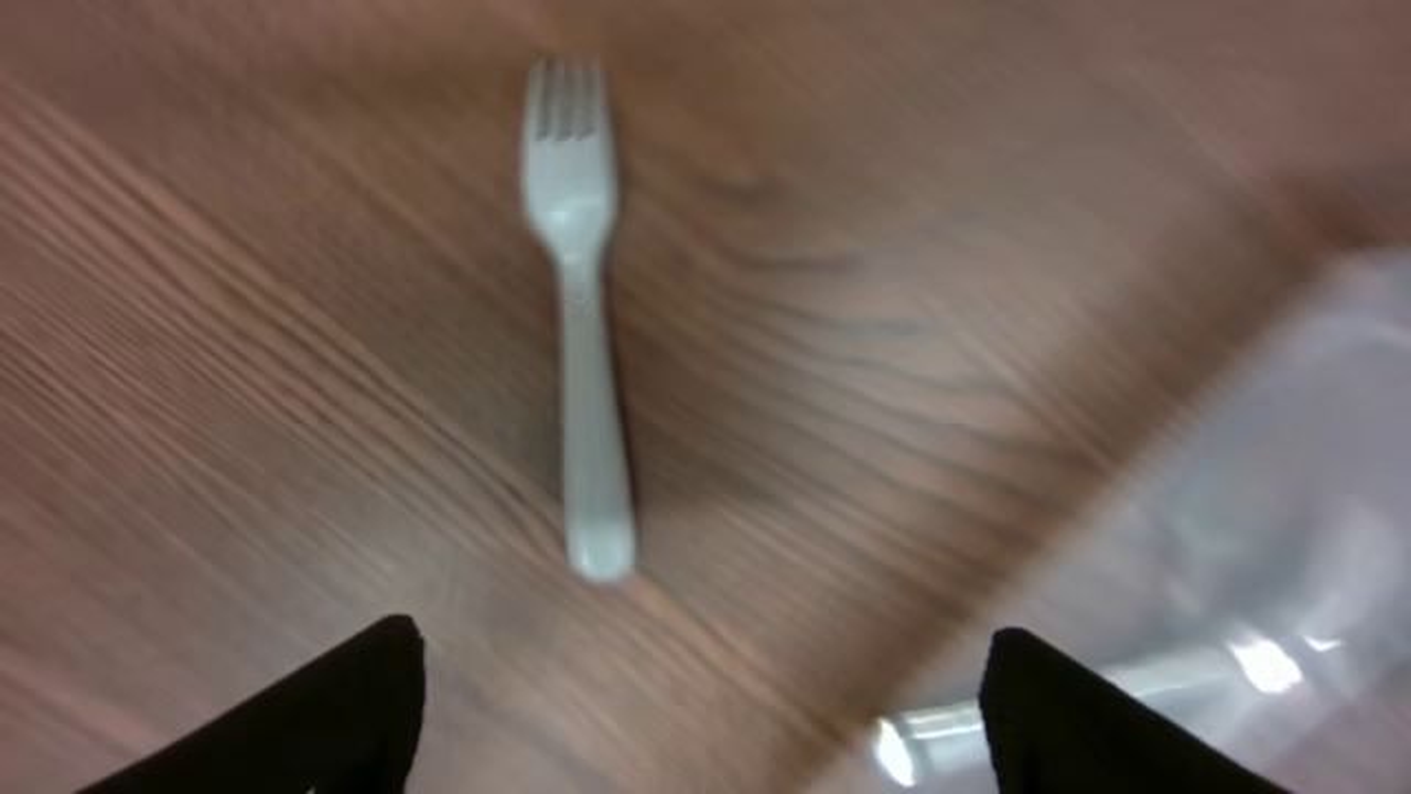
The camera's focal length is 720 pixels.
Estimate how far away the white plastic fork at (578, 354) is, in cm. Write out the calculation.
True size: about 16.1 cm
Endpoints: (563, 62), (590, 578)
Apparent size = sqrt((590 - 563)^2 + (578 - 62)^2) = 517 px
Depth = focal length * true size / apparent size = 720 * 16.1 / 517 = 22.4 cm
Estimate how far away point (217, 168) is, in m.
0.22
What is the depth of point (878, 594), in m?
0.24
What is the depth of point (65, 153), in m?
0.22
